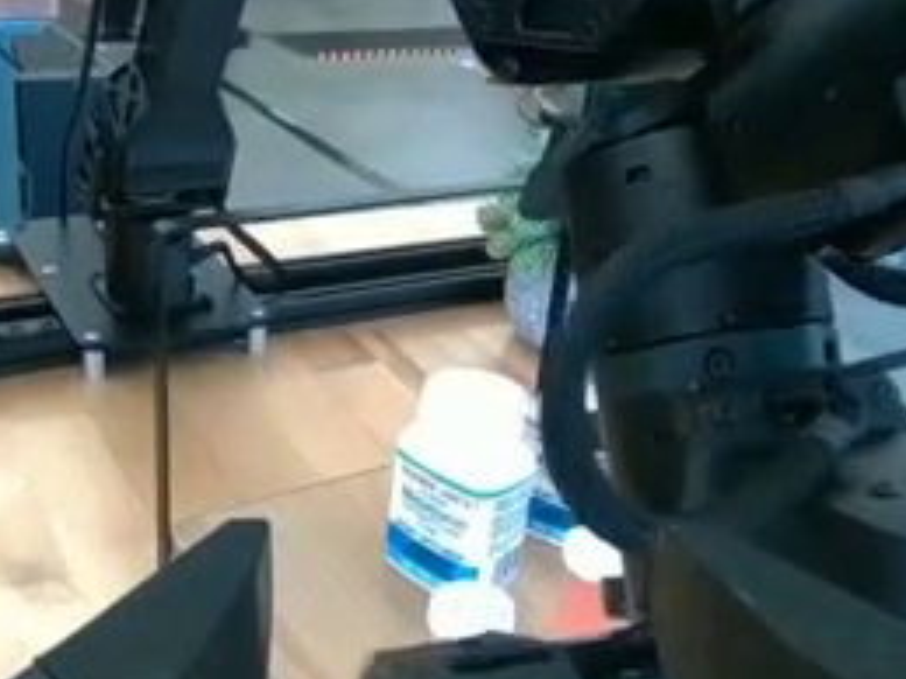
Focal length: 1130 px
**Looking from the bottle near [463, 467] in the image, is the white cap near [487, 603] up or down?**
down

**Is the bottle narrow enough to fit between gripper fingers that open to 0.1 meters?**
yep

